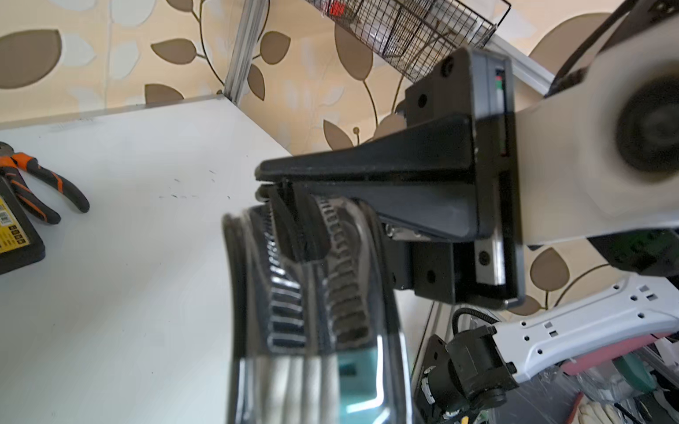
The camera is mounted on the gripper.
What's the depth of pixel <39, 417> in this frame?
I'd estimate 0.257 m.

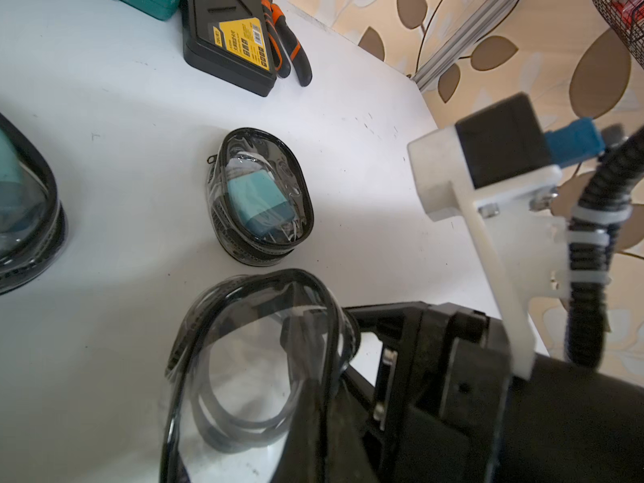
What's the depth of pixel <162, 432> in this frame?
I'd estimate 0.144 m.

